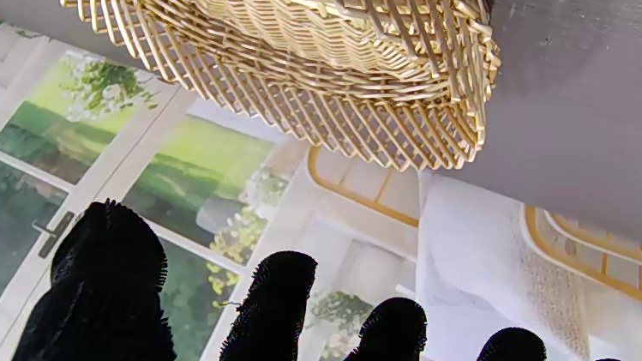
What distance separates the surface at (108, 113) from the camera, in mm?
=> 727 millimetres, roughly.
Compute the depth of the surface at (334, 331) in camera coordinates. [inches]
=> It's 21.5 inches away.
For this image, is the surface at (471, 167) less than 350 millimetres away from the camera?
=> No.
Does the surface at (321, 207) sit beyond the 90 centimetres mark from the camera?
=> No.
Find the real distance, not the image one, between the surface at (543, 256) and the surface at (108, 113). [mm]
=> About 644 millimetres, straight-line.
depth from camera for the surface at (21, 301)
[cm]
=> The surface at (21, 301) sits about 64.5 centimetres away.
